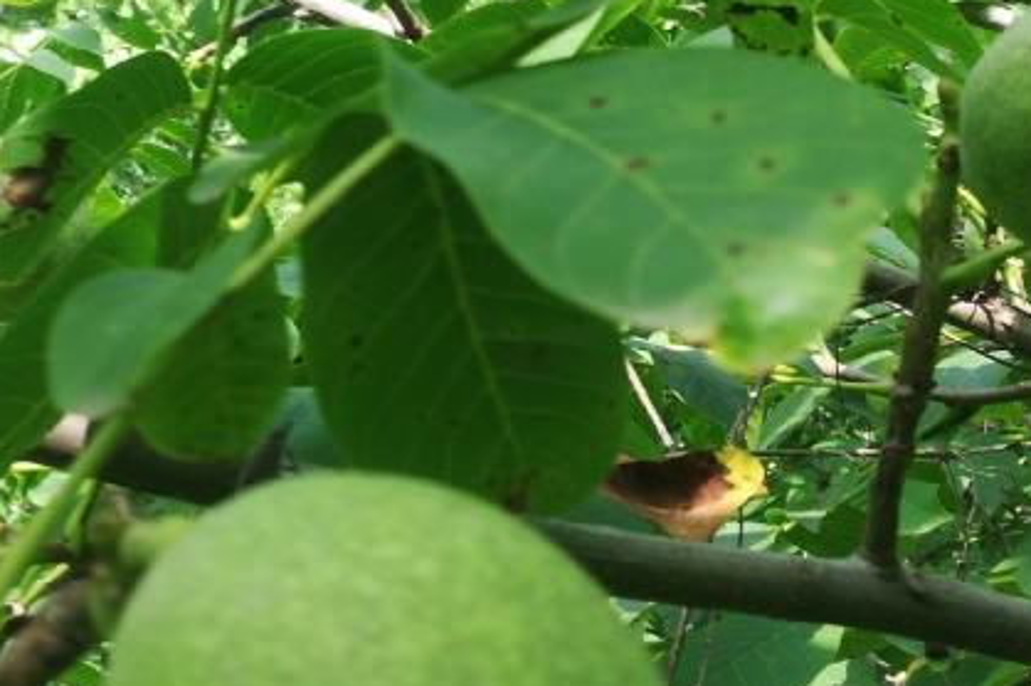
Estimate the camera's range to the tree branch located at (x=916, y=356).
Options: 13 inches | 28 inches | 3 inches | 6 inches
13 inches
